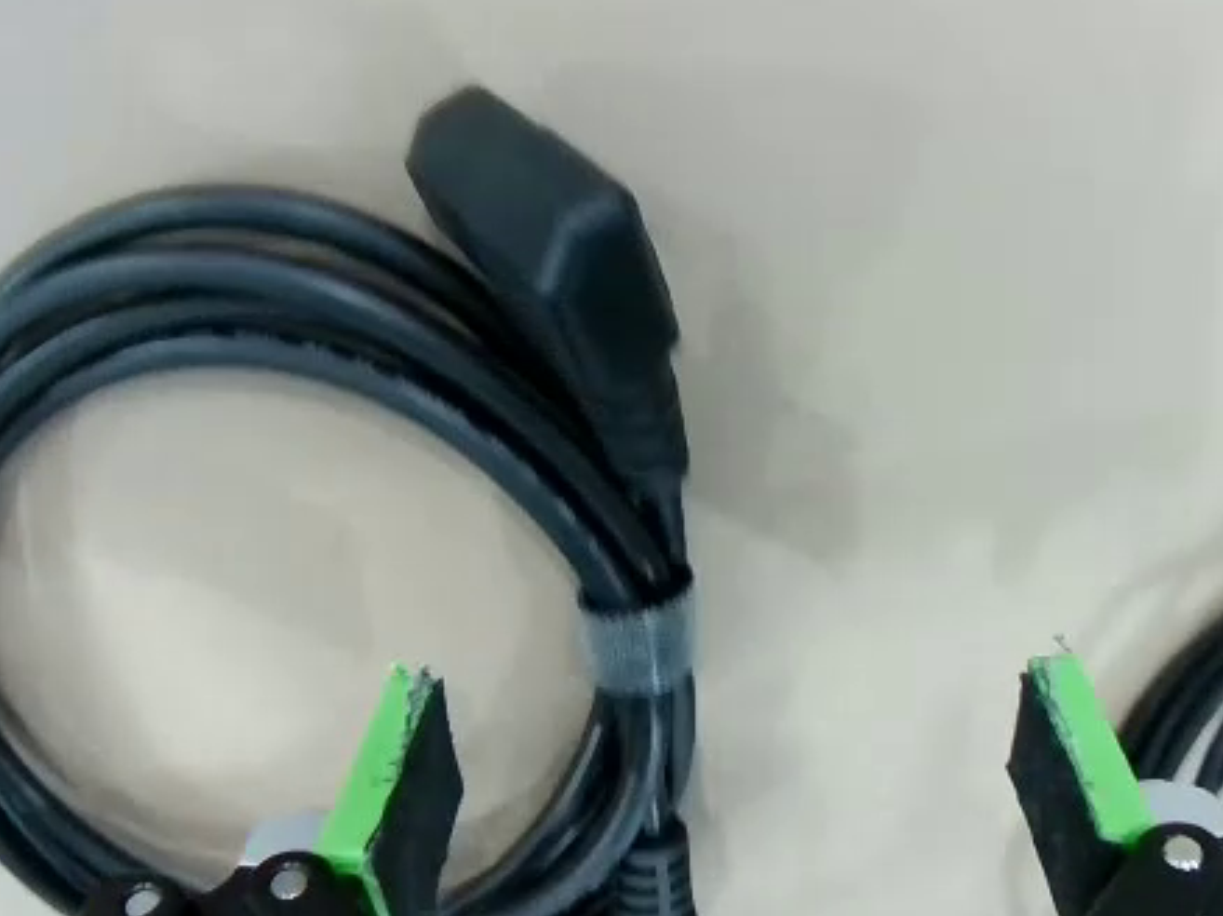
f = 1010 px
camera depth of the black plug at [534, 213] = 4.3 inches
